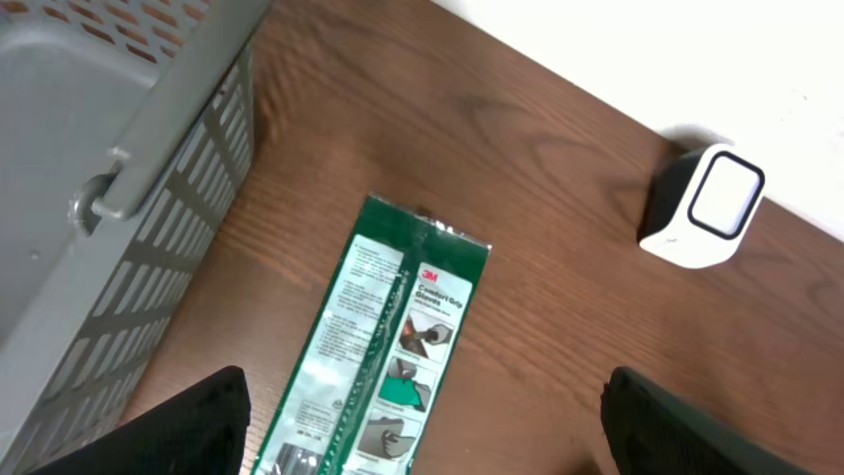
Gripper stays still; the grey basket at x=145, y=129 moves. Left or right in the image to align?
Right

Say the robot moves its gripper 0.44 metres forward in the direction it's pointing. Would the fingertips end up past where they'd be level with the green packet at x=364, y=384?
Yes

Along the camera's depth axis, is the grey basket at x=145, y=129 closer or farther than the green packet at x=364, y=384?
Closer

